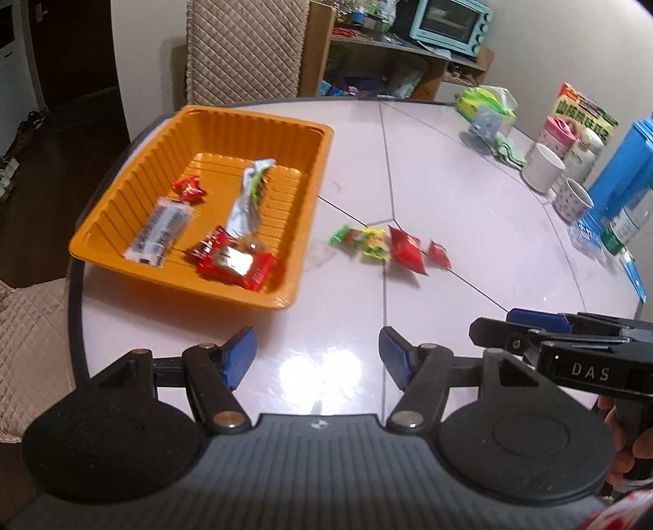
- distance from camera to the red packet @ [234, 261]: 10.7 in
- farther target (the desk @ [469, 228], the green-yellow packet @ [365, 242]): the desk
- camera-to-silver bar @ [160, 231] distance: 11.2 in
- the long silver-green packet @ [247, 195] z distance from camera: 12.9 in
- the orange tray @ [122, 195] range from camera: 10.5 in
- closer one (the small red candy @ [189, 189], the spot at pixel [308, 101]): the small red candy @ [189, 189]
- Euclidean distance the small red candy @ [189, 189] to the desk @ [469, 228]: 15.2 in
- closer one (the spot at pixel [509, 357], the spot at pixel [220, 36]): the spot at pixel [509, 357]
